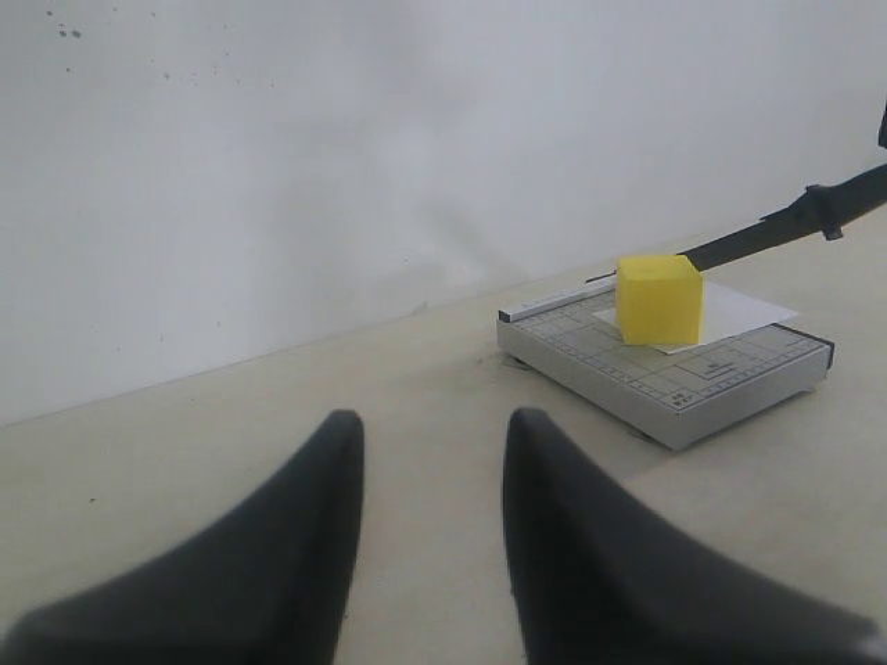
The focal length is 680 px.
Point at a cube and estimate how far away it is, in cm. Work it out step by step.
Position in the image: (657, 287)
Opposite edges: (659, 256), (659, 344)
Span in pixels = 344 − 256 = 88 px
Actual span ≈ 7.8 cm
Depth = focal length × actual span / span in pixels = 680 × 7.8 / 88 = 60.3 cm
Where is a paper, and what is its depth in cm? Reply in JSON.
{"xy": [731, 312], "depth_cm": 63.5}
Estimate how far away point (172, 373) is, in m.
0.67
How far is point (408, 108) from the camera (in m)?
0.69
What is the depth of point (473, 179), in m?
0.76
